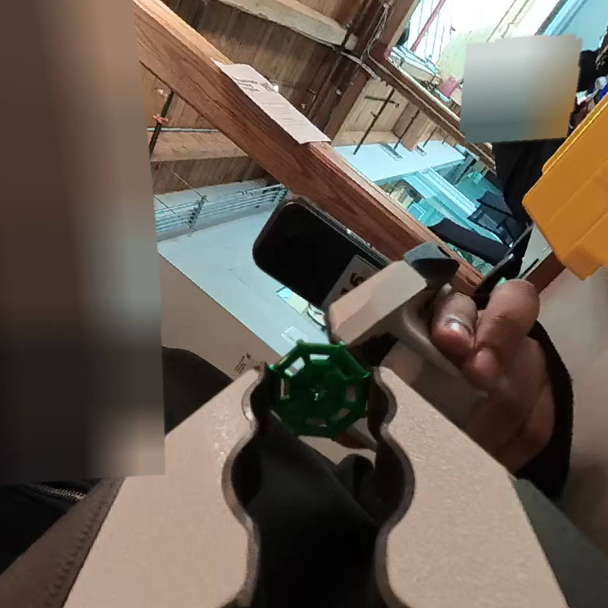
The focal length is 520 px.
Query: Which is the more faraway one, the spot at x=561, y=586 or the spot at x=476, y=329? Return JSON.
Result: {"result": "spot at x=476, y=329"}
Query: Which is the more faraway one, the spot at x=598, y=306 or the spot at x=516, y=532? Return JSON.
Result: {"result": "spot at x=598, y=306"}
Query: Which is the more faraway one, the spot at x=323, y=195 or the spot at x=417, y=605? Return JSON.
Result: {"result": "spot at x=323, y=195"}
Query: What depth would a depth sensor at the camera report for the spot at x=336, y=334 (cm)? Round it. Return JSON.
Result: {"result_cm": 16}
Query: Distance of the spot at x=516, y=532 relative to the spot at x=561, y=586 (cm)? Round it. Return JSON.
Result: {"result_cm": 1}
